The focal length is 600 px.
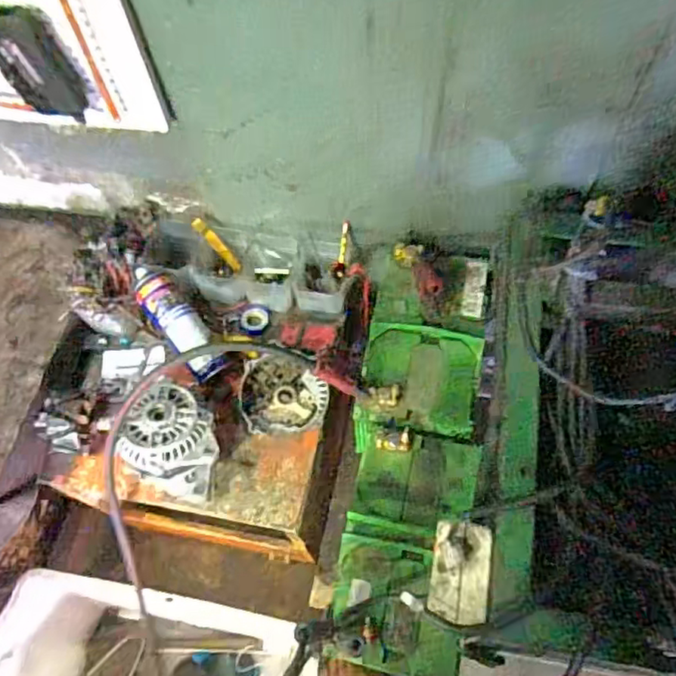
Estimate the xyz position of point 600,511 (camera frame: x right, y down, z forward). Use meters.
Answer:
(0.279, 0.185, 0.640)

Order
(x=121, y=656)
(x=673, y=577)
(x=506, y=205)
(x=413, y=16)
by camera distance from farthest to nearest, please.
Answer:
(x=121, y=656)
(x=506, y=205)
(x=413, y=16)
(x=673, y=577)

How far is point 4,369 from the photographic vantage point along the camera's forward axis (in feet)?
3.33

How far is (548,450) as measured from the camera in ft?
2.21

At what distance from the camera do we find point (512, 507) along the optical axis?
673 millimetres

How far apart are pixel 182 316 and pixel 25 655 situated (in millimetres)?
702

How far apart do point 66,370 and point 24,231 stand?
0.31 metres

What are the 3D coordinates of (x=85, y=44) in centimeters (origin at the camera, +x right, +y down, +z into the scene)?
(-30.5, -35.5, 72.8)

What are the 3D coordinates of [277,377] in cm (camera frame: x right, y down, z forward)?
(-9.9, 6.5, 98.1)

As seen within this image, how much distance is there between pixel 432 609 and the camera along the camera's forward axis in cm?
61.3

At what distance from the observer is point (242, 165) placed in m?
0.97

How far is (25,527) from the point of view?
123.6 centimetres

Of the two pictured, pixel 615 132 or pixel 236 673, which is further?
pixel 236 673

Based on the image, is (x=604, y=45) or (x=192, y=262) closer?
(x=604, y=45)

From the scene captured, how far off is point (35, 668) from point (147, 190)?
91.2 centimetres

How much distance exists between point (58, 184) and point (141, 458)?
0.55 m

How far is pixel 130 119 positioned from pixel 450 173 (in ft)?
1.48

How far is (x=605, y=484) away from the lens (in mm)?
643

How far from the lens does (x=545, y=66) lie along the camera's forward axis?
2.395 ft

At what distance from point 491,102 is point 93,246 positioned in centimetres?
67.3

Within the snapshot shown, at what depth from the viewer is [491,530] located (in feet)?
2.09

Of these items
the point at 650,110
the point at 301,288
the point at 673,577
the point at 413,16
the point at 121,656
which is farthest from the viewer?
the point at 121,656

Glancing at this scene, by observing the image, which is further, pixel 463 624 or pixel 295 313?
pixel 295 313
